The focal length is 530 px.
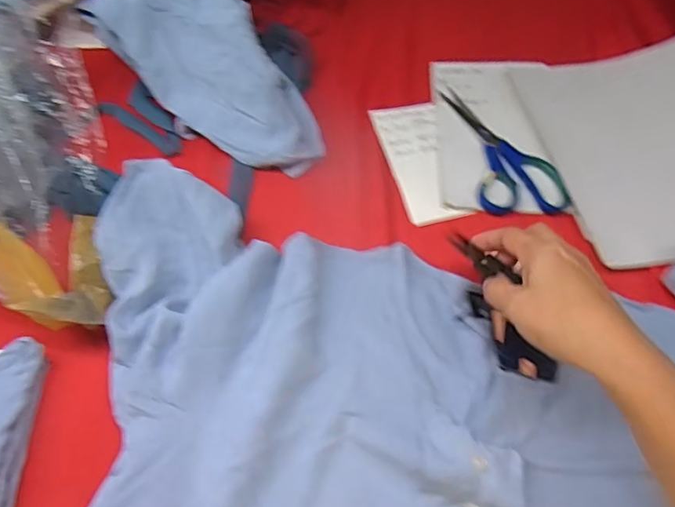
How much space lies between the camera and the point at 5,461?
0.376 metres

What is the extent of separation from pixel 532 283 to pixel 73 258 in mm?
362

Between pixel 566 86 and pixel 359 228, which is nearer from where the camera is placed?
pixel 359 228

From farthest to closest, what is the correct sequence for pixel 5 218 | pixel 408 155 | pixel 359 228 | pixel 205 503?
1. pixel 408 155
2. pixel 359 228
3. pixel 5 218
4. pixel 205 503

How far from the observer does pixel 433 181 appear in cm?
54.1

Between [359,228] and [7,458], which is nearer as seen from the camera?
[7,458]

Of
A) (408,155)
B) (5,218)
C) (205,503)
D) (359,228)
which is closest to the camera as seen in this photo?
(205,503)

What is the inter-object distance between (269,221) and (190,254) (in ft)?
0.280

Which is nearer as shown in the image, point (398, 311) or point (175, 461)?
point (175, 461)

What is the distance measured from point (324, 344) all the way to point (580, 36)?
500mm

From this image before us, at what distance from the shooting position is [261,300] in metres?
0.439

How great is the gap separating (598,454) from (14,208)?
484mm

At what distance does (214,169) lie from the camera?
0.559 meters

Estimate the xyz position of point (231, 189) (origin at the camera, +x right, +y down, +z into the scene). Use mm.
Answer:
(-108, -65, 534)

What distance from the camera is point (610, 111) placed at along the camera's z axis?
1.880 ft

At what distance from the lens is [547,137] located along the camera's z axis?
0.566m

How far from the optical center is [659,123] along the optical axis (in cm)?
55.7

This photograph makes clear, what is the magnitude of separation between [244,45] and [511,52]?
0.326m

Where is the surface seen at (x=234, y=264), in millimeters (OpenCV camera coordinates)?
(-88, 9, 451)

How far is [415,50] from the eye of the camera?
25.64 inches

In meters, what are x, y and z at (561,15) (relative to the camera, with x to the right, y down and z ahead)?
(0.274, -0.293, 0.680)

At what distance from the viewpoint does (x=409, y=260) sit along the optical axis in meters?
0.479

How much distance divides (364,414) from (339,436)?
26 millimetres
